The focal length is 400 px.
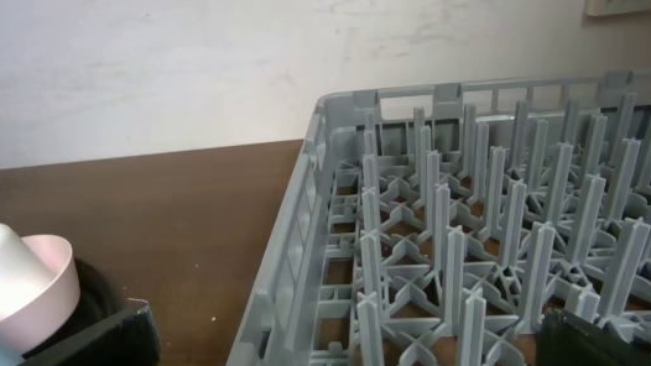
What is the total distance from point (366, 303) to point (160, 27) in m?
0.52

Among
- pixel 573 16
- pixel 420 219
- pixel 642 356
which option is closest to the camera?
pixel 642 356

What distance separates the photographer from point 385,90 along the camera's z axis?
0.47 meters

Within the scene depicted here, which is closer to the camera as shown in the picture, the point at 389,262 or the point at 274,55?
the point at 389,262

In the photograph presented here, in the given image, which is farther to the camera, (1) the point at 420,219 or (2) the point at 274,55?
(2) the point at 274,55

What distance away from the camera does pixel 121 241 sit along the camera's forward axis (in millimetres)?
451

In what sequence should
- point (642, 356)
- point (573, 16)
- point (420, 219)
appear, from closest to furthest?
point (642, 356) → point (420, 219) → point (573, 16)

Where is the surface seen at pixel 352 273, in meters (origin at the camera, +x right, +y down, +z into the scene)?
(0.023, 0.078, 0.346)

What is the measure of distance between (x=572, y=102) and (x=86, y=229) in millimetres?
566

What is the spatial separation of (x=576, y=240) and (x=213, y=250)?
329 millimetres

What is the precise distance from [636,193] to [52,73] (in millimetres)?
754

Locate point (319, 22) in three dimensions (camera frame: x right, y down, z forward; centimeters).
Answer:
(-0.7, -21.9, 54.6)

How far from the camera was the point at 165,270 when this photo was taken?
15.72 inches

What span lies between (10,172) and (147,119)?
0.25 metres

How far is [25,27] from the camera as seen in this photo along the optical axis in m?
0.57

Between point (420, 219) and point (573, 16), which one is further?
point (573, 16)

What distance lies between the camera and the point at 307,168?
12.72 inches

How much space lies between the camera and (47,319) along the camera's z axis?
1.028 ft

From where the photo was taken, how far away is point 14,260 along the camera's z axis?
1.009ft

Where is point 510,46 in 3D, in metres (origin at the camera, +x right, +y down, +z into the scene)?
(0.259, -0.191, 0.544)

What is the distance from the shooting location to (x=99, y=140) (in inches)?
25.71

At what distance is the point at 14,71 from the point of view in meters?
0.60

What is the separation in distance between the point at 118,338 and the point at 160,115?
60.0 cm
